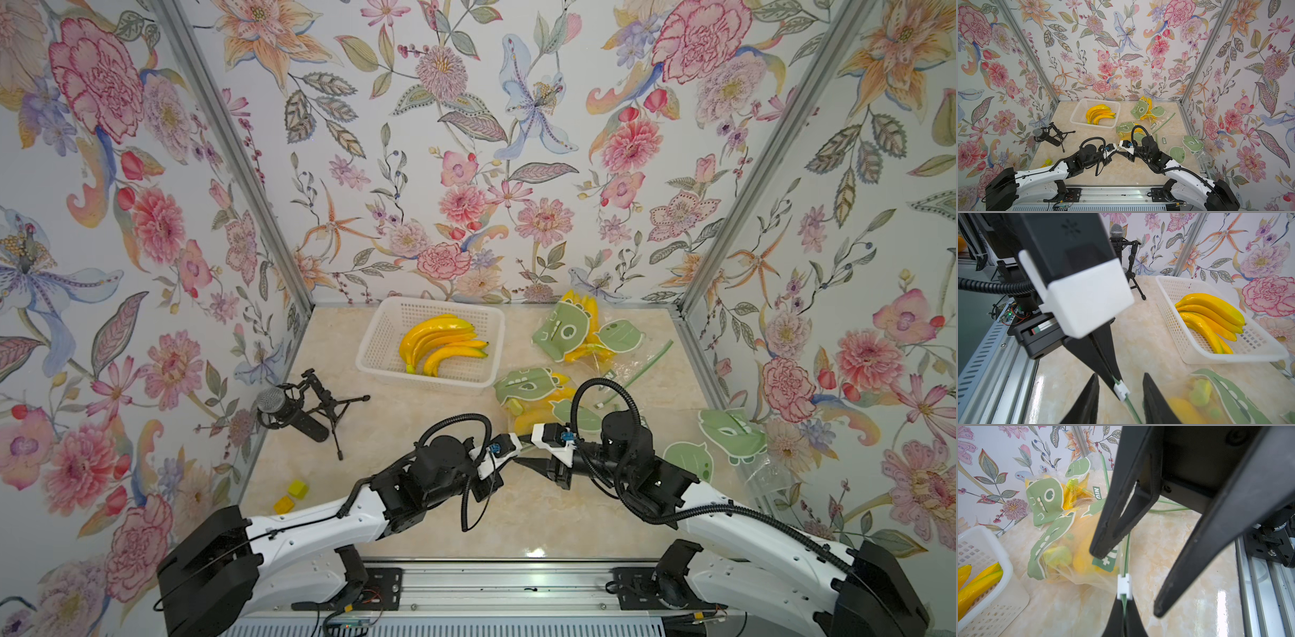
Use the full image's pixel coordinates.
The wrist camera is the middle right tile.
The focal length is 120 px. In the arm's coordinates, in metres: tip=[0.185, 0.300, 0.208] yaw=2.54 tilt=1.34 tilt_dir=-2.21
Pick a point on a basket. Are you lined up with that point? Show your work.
Basket: pixel (1231, 359)
Spot straight below the gripper: (1119, 390)
Error right in the picture: about 0.253 m
Error up in the picture: about 0.098 m
Picture right, in the arm's axes = (cos(yaw), sin(yaw)) = (cos(2.54), sin(2.54)) = (-0.824, 0.566)
Picture up, in the arm's axes = (-sin(yaw), cos(yaw)) = (-0.566, -0.824)
Move = error right * picture right + error up * picture up = 0.253 * (-0.824, 0.566) + 0.098 * (-0.566, -0.824) = (-0.264, 0.062) m
New position = tip + move = (0.185, 0.300) + (-0.264, 0.062) = (-0.079, 0.362) m
Distance to move = sqrt((-0.264)^2 + 0.062^2) = 0.271 m
Lined up (within 0.02 m)? 0.271 >= 0.02, so no
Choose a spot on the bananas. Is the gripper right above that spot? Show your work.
Bananas: pixel (1213, 306)
Spot straight below the gripper: (1119, 390)
Error right in the picture: about 0.312 m
Error up in the picture: about 0.272 m
Picture right, in the arm's axes = (cos(yaw), sin(yaw)) = (cos(2.54), sin(2.54)) = (-0.824, 0.566)
Picture up, in the arm's axes = (-sin(yaw), cos(yaw)) = (-0.566, -0.824)
Move = error right * picture right + error up * picture up = 0.312 * (-0.824, 0.566) + 0.272 * (-0.566, -0.824) = (-0.411, -0.048) m
New position = tip + move = (0.185, 0.300) + (-0.411, -0.048) = (-0.226, 0.252) m
Distance to move = sqrt((-0.411)^2 + (-0.048)^2) = 0.414 m
Lined up (within 0.02 m)? 0.414 >= 0.02, so no
